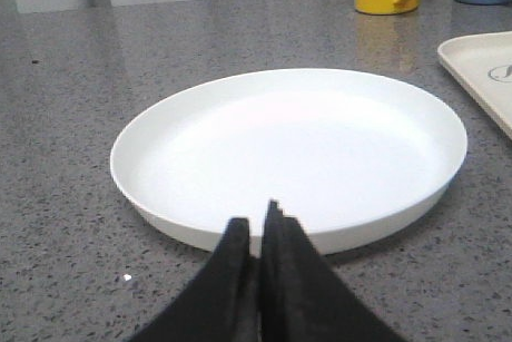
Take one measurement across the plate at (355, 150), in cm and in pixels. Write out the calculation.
Actual size ≈ 17.1 cm
Edges: (110, 161), (462, 161)
Apparent size = 462 − 110 = 352 px
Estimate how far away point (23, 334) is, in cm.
20.2
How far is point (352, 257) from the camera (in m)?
0.22
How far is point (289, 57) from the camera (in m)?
0.47
